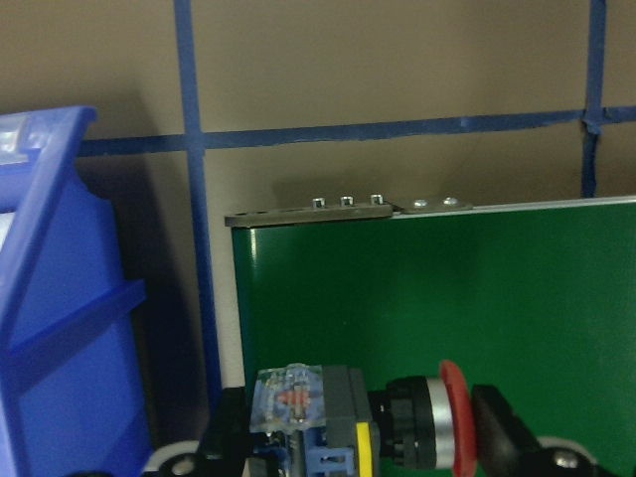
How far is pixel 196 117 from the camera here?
269 mm

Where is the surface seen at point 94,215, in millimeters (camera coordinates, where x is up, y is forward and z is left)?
(13, 260, 129)

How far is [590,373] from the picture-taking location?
23.3 cm

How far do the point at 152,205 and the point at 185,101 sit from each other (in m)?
0.06

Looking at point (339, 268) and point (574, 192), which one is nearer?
point (339, 268)

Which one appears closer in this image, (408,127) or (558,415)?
(558,415)

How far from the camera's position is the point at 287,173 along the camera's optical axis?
0.27 m

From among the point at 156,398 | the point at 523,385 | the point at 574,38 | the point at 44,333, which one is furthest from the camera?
the point at 156,398

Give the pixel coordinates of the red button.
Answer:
(458,419)

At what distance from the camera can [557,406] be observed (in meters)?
0.23

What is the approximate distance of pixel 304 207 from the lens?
10.88 inches

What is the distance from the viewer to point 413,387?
0.512 feet

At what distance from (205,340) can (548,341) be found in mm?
198

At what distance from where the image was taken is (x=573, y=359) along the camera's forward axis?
0.23m

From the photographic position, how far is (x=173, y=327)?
29.0 cm

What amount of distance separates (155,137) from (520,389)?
0.24 m

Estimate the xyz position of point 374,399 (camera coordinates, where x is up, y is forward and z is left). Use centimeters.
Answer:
(-5.5, 15.7, -1.8)

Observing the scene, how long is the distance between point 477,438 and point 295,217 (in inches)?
5.09
